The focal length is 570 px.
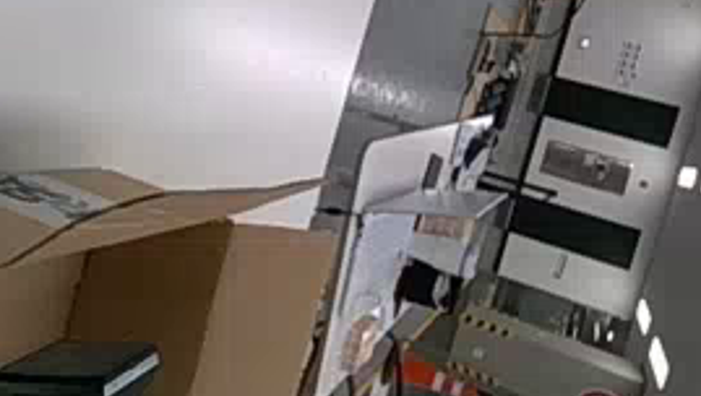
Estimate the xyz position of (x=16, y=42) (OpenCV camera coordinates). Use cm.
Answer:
(-18.2, -8.6, 32.9)

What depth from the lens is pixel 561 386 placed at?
7.66 m

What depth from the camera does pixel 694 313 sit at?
595.2 centimetres

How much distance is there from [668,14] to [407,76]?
7807mm

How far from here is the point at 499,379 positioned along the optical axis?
8.04m

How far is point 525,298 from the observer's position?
10411mm

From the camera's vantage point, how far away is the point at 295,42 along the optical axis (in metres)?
0.55

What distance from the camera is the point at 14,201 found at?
0.932 ft

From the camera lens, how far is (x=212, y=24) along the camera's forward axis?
447 mm

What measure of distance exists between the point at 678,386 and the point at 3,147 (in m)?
6.89

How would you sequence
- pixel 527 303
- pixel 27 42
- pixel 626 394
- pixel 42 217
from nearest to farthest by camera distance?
pixel 42 217
pixel 27 42
pixel 626 394
pixel 527 303

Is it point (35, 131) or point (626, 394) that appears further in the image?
point (626, 394)

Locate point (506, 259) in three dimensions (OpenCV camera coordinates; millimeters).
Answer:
(2948, 1152, 10445)

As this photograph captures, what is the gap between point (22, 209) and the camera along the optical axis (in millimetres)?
274

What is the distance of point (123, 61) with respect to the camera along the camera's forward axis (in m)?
0.39

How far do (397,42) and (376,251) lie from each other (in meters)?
2.00

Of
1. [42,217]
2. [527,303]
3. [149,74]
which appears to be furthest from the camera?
[527,303]

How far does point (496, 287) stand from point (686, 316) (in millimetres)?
4537

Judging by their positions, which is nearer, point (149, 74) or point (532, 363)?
point (149, 74)

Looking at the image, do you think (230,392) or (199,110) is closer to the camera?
(230,392)

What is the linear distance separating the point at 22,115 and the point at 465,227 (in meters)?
1.31

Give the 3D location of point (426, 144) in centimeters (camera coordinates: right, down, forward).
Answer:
(19.5, -13.7, 142.8)

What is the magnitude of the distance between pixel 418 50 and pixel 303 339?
10.347 feet
